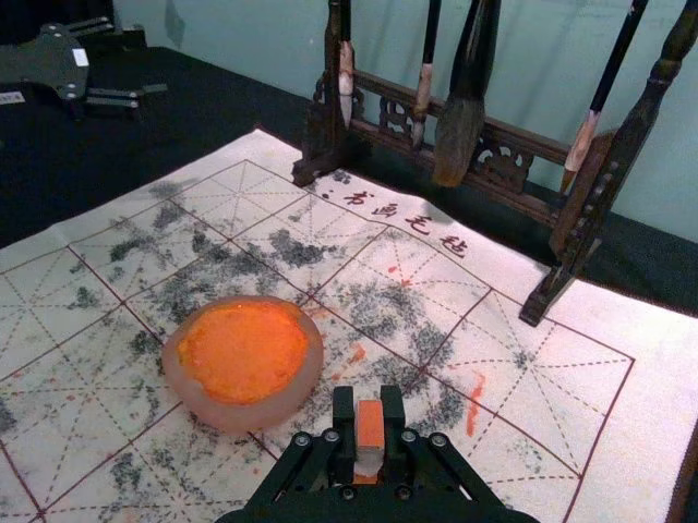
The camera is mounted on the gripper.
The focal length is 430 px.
Please tell me the depth of the ink dish seen at x=247, y=360 as seen from the camera. Answer: The ink dish seen at x=247, y=360 sits about 265 mm away.
depth check: the spot at x=362, y=199 vs the small block seen at x=371, y=422, which is farther Answer: The spot at x=362, y=199.
Looking at this photo, is the spot at x=686, y=361 farther from the camera than the spot at x=273, y=22? Answer: no
